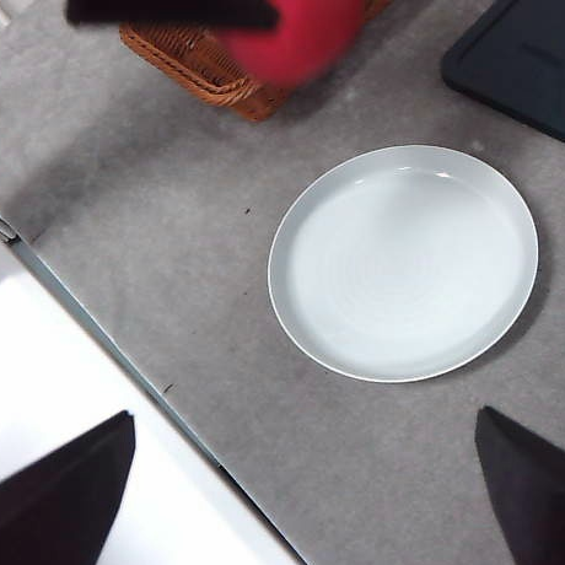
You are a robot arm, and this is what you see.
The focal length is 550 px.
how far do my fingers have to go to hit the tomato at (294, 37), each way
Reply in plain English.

It's 0.005 m to the left, 0.088 m up and 0.148 m forward.

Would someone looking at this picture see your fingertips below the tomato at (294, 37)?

Yes.

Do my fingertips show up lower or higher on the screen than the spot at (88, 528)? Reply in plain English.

The fingertips are higher in the picture.

